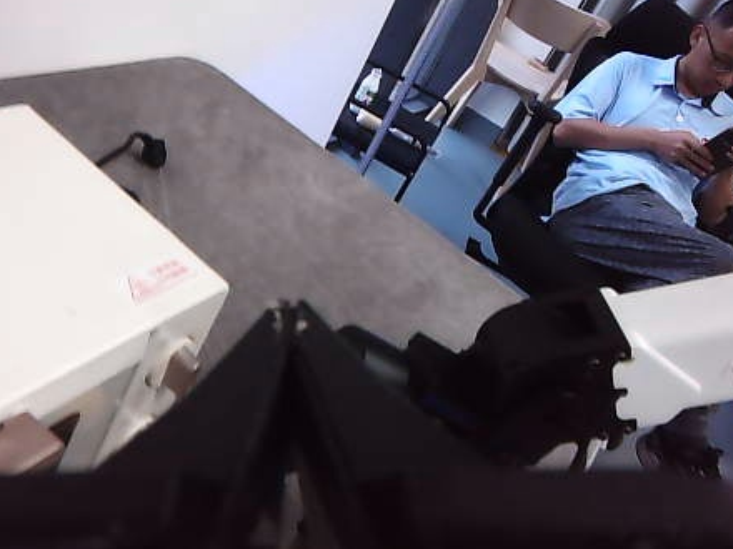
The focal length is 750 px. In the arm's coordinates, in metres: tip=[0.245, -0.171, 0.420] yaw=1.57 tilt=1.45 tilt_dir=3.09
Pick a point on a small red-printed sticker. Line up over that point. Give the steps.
Small red-printed sticker: at (149, 281)
Going straight down, the gripper lands: below the image
Error right in the image ≈ -0.016 m
Error up in the image ≈ 0.253 m
Image right, in the arm's axes = (cos(yaw), sin(yaw)) = (cos(1.57), sin(1.57)) = (0.001, 1.000)
Image up, in the arm's axes = (-sin(yaw), cos(yaw)) = (-1.000, 0.001)
Move = error right × image right + error up × image up = -0.016 × (0.001, 1.000) + 0.253 × (-1.000, 0.001) = (-0.253, -0.016) m
Target = tip + move = (0.245, -0.171) + (-0.253, -0.016) = (-0.008, -0.187) m
Length of the move = √((-0.253)² + (-0.016)²) = 0.254 m
Lined up to begin with (within 0.02 m)? 0.254 ≥ 0.02, so no
